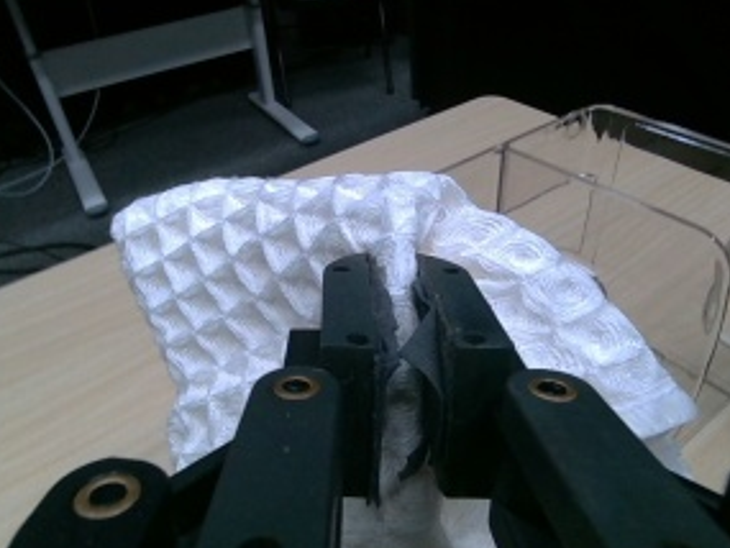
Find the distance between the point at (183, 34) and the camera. The camera is 1914 mm from the point at (183, 34).
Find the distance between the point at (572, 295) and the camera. The camera is 104 mm from the point at (572, 295).
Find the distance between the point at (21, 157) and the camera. The camera is 1950 mm from the point at (21, 157).
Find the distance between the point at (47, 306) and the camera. The camera is 420 mm from the point at (47, 306).
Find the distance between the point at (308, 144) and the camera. The camera is 1961 mm from the point at (308, 144).
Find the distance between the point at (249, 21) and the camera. The camera is 2011 mm from the point at (249, 21).
